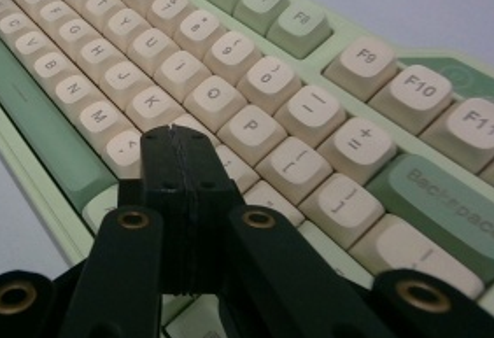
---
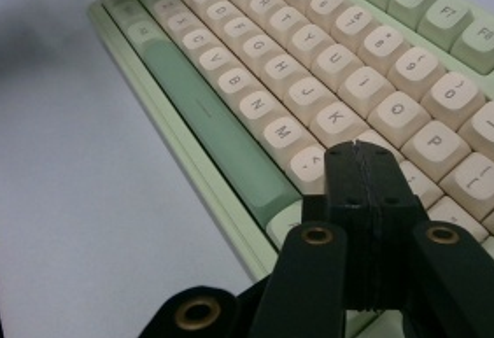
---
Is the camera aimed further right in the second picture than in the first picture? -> no
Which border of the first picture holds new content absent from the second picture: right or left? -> right
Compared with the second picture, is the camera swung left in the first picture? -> no
